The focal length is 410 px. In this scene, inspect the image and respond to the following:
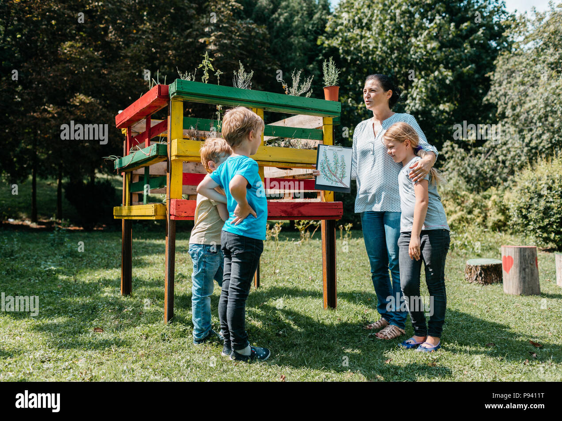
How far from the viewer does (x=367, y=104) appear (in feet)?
12.3

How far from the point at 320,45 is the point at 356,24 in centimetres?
200

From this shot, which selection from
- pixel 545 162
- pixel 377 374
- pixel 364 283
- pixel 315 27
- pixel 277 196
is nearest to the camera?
pixel 377 374

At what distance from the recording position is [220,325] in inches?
148

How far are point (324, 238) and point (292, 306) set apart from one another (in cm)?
87

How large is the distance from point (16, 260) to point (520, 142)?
14.3 meters

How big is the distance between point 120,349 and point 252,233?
1479 mm

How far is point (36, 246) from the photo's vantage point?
955 centimetres

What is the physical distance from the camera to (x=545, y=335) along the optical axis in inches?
153

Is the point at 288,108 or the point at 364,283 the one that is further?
the point at 364,283

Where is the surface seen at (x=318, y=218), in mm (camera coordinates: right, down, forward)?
(385, 85, 4298)

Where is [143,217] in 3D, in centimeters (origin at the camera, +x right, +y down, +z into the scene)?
(-142, 8, 428)

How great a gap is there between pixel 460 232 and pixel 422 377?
10.1 meters

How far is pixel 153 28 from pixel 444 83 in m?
10.9

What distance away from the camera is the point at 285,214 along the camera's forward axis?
4070 millimetres

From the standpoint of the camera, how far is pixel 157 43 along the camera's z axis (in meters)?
14.8

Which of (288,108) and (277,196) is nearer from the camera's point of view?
(288,108)

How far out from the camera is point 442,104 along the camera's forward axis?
49.9 feet

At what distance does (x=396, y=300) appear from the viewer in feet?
12.4

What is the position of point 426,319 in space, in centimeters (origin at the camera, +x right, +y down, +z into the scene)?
(157, 117, 443)

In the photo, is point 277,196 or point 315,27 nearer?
point 277,196

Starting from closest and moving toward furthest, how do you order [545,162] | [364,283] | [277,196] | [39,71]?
1. [364,283]
2. [277,196]
3. [545,162]
4. [39,71]

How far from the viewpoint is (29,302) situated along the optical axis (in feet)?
15.4
